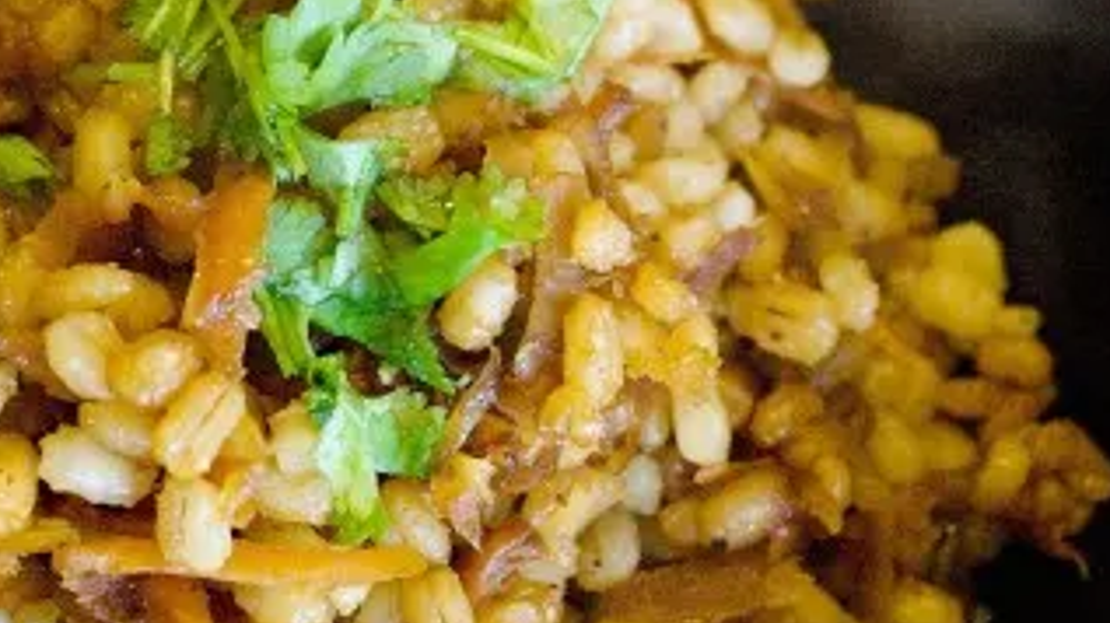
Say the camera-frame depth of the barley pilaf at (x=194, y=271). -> ~25.7cm
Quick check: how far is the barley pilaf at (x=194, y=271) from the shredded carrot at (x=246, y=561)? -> ~2.2cm
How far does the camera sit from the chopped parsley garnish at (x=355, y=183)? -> ~26.0cm
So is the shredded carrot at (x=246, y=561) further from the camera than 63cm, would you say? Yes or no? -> no
